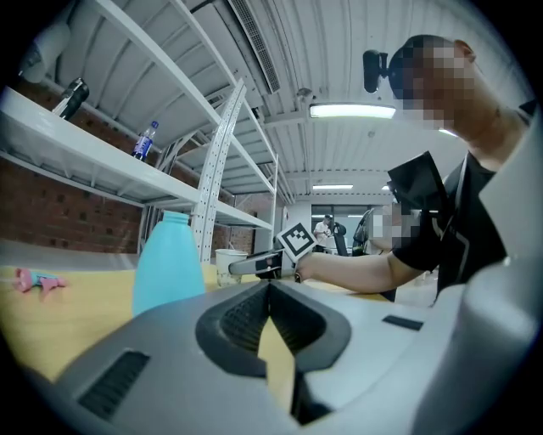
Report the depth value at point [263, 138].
1133 millimeters
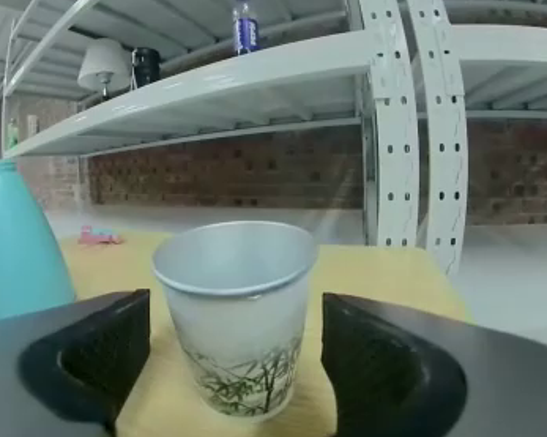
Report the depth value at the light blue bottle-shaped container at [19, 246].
113 millimeters
